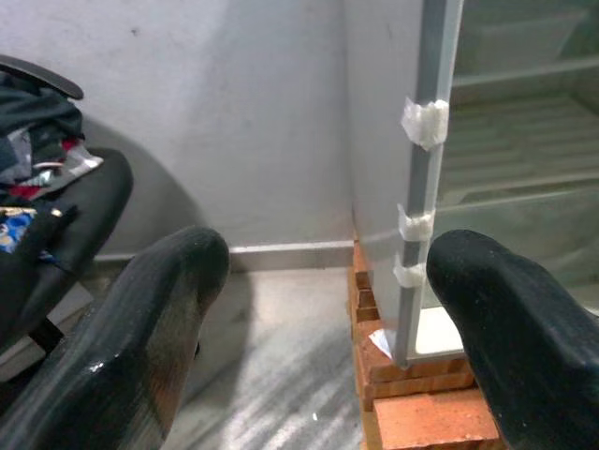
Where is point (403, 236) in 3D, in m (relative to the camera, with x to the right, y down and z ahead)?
(0.112, 0.014, 0.428)

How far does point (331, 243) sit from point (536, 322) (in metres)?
0.96

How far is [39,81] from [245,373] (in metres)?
0.72

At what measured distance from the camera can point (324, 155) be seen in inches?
34.48

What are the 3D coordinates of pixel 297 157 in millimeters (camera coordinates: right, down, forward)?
(-13, -151, 883)

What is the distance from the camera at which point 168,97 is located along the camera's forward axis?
0.81m

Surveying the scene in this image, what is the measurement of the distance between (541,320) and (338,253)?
96.6cm

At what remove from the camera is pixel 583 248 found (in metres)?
0.59

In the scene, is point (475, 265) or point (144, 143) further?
point (144, 143)

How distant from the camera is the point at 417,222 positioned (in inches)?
16.39

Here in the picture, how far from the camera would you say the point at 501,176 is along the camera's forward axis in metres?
0.53

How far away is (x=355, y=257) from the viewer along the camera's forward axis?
2.920 feet

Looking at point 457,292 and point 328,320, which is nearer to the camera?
point 457,292

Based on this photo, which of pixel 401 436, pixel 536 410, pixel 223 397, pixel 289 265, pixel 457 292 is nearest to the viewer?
pixel 536 410

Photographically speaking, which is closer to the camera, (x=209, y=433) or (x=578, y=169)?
(x=578, y=169)

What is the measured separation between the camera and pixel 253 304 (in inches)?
39.20

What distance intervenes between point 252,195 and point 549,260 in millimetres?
634

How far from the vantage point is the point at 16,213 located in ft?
1.83

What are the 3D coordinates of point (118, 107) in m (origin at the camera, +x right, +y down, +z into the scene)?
(-0.401, -0.253, 0.830)

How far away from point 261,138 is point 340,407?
600mm

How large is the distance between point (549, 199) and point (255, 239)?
703 millimetres

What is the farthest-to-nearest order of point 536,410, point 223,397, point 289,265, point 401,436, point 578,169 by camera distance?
point 289,265, point 223,397, point 401,436, point 578,169, point 536,410

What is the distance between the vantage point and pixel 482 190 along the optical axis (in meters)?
0.51
